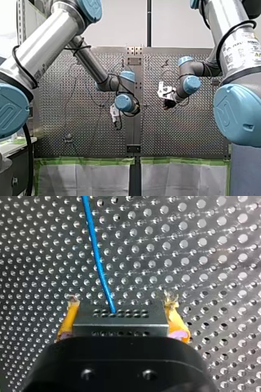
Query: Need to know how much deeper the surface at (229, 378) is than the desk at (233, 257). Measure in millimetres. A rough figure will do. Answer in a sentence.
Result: That's about 43 millimeters.
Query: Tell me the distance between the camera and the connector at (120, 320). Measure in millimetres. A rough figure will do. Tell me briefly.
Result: Estimated at 108 millimeters.
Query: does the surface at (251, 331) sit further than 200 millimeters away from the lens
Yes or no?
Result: Yes
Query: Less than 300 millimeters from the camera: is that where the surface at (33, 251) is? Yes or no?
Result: No
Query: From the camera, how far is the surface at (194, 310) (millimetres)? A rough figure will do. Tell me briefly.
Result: Close to 302 millimeters.
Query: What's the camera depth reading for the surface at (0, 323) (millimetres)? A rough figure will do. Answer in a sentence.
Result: Its depth is about 454 millimeters.
